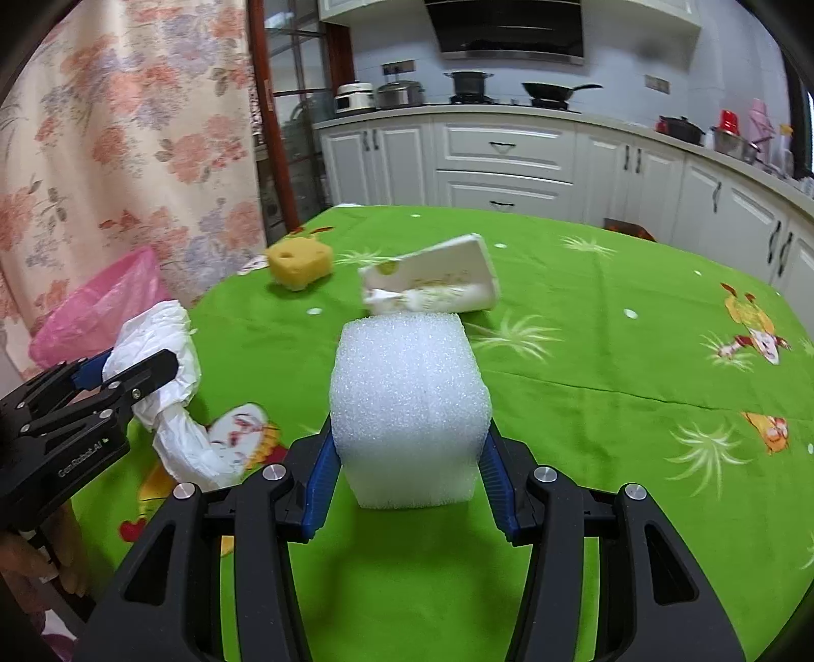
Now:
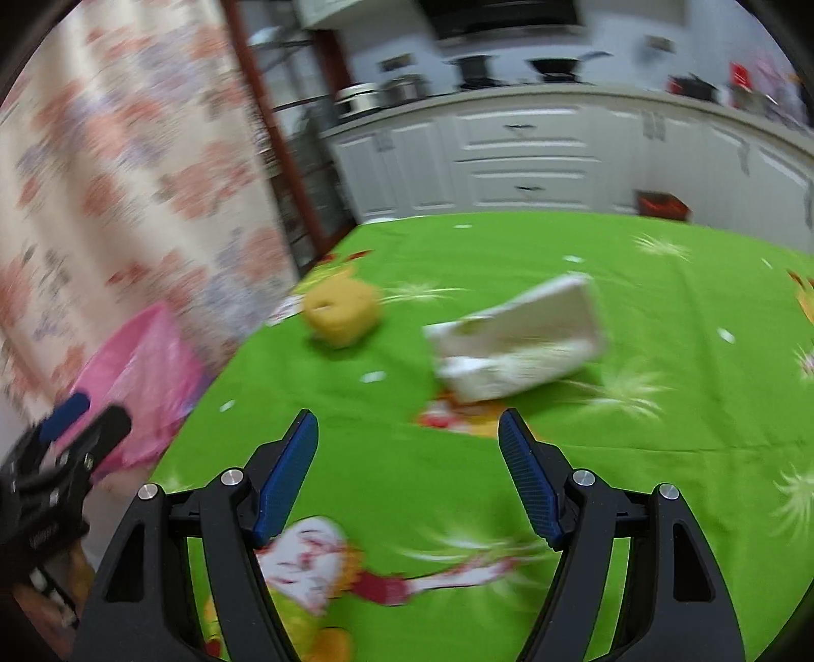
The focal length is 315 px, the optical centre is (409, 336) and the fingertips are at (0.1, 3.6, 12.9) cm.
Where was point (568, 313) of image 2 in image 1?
[467, 264]
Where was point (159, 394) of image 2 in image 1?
[137, 316]
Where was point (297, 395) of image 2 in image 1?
[250, 321]
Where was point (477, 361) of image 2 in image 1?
[390, 293]
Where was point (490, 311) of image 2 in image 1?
[403, 256]
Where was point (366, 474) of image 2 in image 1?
[293, 373]
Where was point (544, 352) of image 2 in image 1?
[442, 290]
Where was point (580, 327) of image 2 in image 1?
[476, 276]
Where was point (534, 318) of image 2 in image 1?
[439, 264]
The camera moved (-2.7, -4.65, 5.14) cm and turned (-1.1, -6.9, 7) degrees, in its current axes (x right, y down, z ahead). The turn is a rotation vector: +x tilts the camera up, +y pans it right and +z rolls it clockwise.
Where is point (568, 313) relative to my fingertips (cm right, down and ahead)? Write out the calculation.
Same point in image 1: (467, 264)
Lens distortion: too large to triangulate
Estimated depth ≈ 14.4 cm
Right of the camera ≈ 8.0 cm
Down from the camera ≈ -1.1 cm
From the fingertips = (right, down, depth) - fingertips = (8.0, -1.1, 14.4) - (0.1, 3.6, 12.9) = (7.9, -4.7, 1.5) cm
Between the fingers? no
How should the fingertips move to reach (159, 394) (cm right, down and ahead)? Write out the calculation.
Same point in image 1: (137, 316)
Lens distortion: too large to triangulate
Estimated depth ≈ 22.9 cm
Right of the camera ≈ -24.2 cm
Down from the camera ≈ 5.6 cm
From the fingertips = (right, down, depth) - fingertips = (-24.2, 5.6, 22.9) - (0.1, 3.6, 12.9) = (-24.3, 2.0, 10.0) cm
Between the fingers? no
